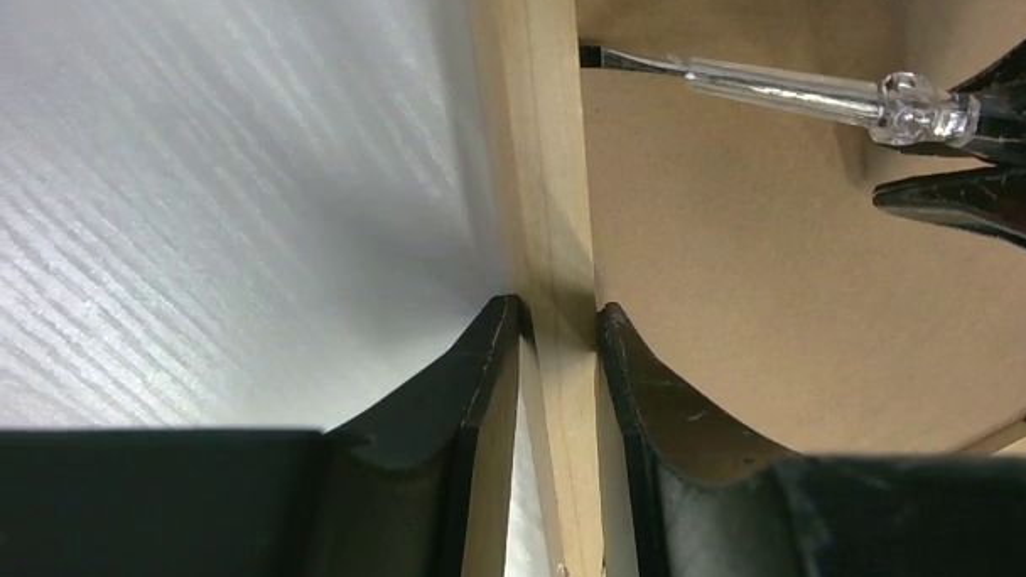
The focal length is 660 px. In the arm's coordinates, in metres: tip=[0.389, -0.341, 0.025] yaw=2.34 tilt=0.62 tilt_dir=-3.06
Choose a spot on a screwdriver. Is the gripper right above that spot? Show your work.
Screwdriver: at (996, 125)
Spot straight below the gripper: (543, 310)
Error right in the picture ≈ 0.081 m
Error up in the picture ≈ 0.044 m
Picture right, in the arm's axes = (cos(yaw), sin(yaw)) = (cos(2.34), sin(2.34)) = (-0.696, 0.718)
Picture up, in the arm's axes = (-sin(yaw), cos(yaw)) = (-0.718, -0.696)
Move = error right × picture right + error up × picture up = 0.081 × (-0.696, 0.718) + 0.044 × (-0.718, -0.696) = (-0.088, 0.028) m
Target = tip + move = (0.389, -0.341) + (-0.088, 0.028) = (0.301, -0.313) m
Distance to move = √((-0.088)² + 0.028²) = 0.092 m
Lined up (within 0.02 m)? 0.092 ≥ 0.02, so no
